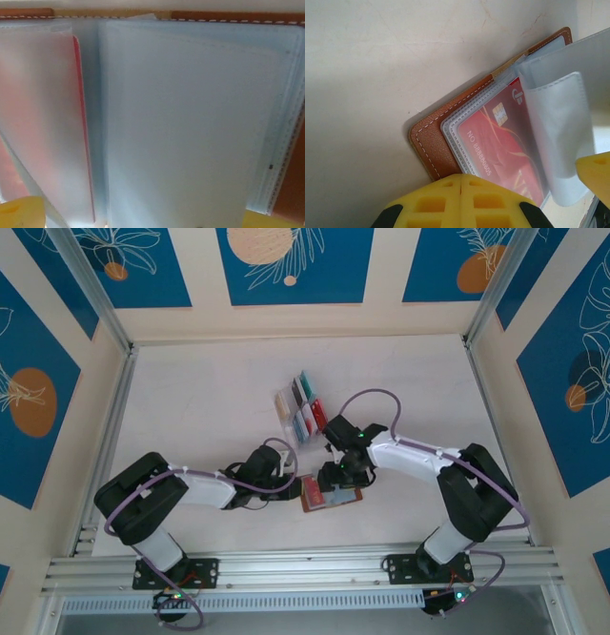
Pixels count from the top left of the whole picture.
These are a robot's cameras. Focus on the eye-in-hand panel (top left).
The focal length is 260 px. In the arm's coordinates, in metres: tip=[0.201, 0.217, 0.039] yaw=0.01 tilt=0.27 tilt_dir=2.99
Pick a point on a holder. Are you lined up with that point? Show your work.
Holder: pixel (300, 176)
Spot straight below the gripper: (123, 195)
Gap right in the picture ≈ 0.064 m
Gap up in the picture ≈ 0.009 m
Picture right, in the arm's axes = (cos(yaw), sin(yaw)) = (cos(0.01), sin(0.01)) = (1.000, 0.010)
Picture up, in the arm's axes = (-sin(yaw), cos(yaw)) = (-0.010, 1.000)
Move = gap right · picture right + gap up · picture up = 0.064 · (1.000, 0.010) + 0.009 · (-0.010, 1.000) = (0.064, 0.010) m
New position = tip + move = (0.201, 0.217) + (0.064, 0.010) = (0.265, 0.227) m
Distance to move = √(0.064² + 0.010²) = 0.065 m
Lined up (within 0.02 m)? 0.065 ≥ 0.02, so no
